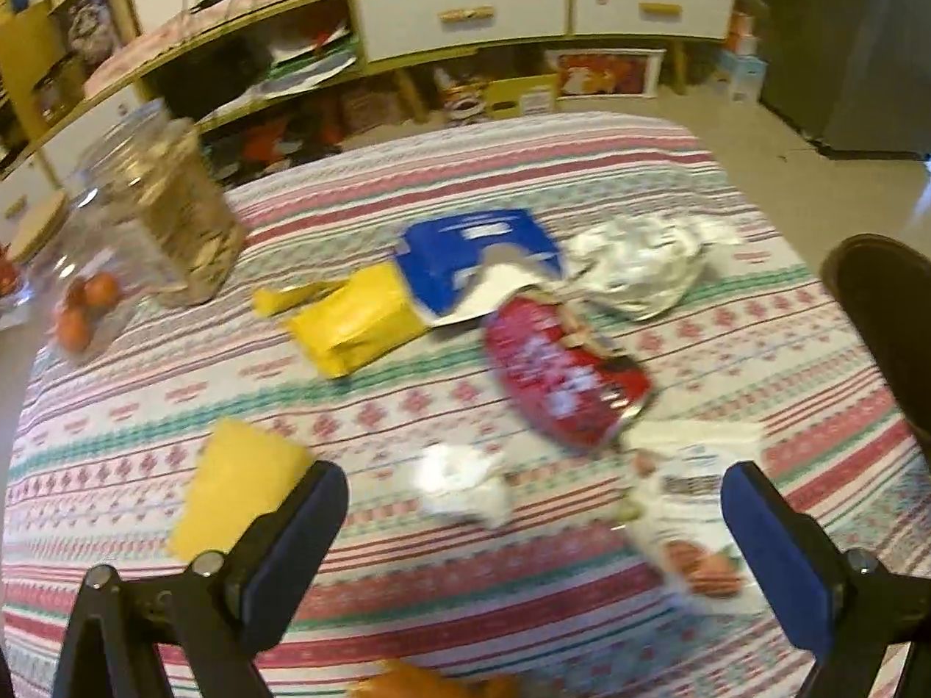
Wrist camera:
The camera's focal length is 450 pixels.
If you rotated this photo by 180 degrees, would the yellow packet @ <353, 326> be the higher of the two, compared with the crumpled white tissue?
no
If this photo were flipped top-to-bottom, would the white printed wrapper @ <689, 503> be to the left or right of the yellow packet @ <353, 326>?
right
Held up as a printed transparency and seen from its printed side, which side of the crumpled white tissue would the silver wrapper @ <638, 264> be on, right or left?
right
In a horizontally flipped copy of this image, which side of the silver wrapper @ <638, 264> would the yellow packet @ <353, 326> be on, right or left?
right
